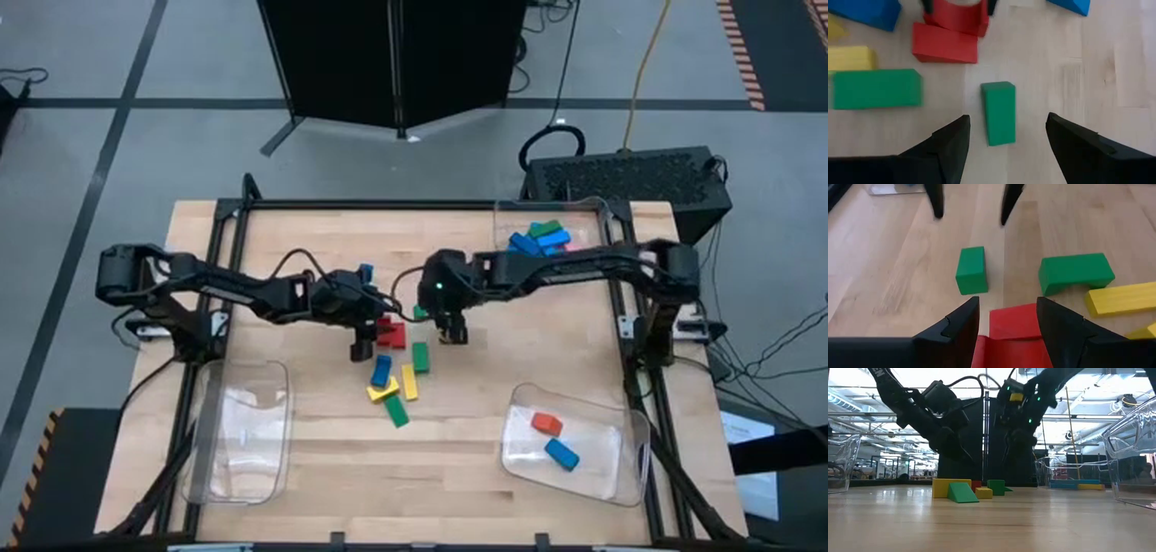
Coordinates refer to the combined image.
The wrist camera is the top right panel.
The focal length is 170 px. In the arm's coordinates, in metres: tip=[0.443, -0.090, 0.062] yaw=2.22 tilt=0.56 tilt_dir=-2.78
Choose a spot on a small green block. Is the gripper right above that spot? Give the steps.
Small green block: at (998, 113)
Where the gripper would land: (995, 121)
Offset right in the image ~ 0.003 m
Offset up in the image ~ 0.008 m
Image right, in the arm's axes = (cos(yaw), sin(yaw)) = (cos(2.22), sin(2.22)) = (-0.605, 0.797)
Image up, in the arm's axes = (-sin(yaw), cos(yaw)) = (-0.797, -0.605)
Move = offset right * image right + offset up * image up = 0.003 * (-0.605, 0.797) + 0.008 * (-0.797, -0.605) = (-0.008, -0.002) m
Target = tip + move = (0.443, -0.090) + (-0.008, -0.002) = (0.435, -0.092) m
Length of the move = sqrt((-0.008)**2 + (-0.002)**2) = 0.008 m
Lined up (within 0.02 m)? 0.008 < 0.02, so yes
